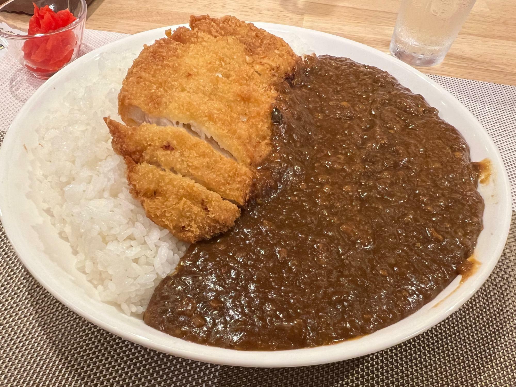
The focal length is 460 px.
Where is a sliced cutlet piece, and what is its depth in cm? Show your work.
Location: (207, 88)
Edges: (126, 76), (273, 99)
Size in pixels = sqrt((273 - 126)**2 + (99 - 76)**2) = 149 px
Real size ~ 9.4 cm
Distance = focal length * real size / size in pixels = 460 * 9.4 / 149 = 29.0 cm
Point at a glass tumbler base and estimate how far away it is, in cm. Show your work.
Location: (415, 56)
Edges: (390, 50), (440, 62)
Size in pixels = sqrt((440 - 390)**2 + (62 - 50)**2) = 51 px
Real size ~ 4.7 cm
Distance = focal length * real size / size in pixels = 460 * 4.7 / 51 = 42.4 cm
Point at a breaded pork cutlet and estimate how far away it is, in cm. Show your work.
Location: (199, 121)
Edges: (167, 228), (230, 17)
Size in pixels = sqrt((230 - 167)**2 + (228 - 17)**2) = 220 px
Real size ~ 13.3 cm
Distance = focal length * real size / size in pixels = 460 * 13.3 / 220 = 27.8 cm
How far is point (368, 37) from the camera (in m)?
0.456
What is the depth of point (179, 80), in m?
0.288
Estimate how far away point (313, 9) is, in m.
0.489
